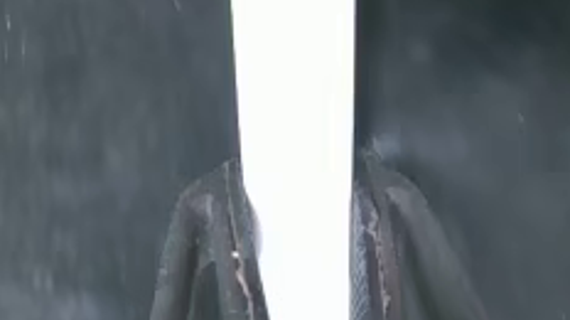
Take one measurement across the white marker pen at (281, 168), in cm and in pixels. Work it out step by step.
True size ≈ 1.4 cm
Endpoints: (242, 168), (350, 168)
Apparent size = 350 − 242 = 108 px
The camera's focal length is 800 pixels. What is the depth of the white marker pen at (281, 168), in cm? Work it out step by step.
Distance from the camera = focal length × true size / apparent size = 800 × 1.4 / 108 = 10.4 cm
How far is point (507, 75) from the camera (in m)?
0.120
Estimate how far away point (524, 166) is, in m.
0.129
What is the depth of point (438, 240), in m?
0.099
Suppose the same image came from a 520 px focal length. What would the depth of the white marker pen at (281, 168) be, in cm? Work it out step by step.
Distance from the camera = focal length × true size / apparent size = 520 × 1.4 / 108 = 6.7 cm
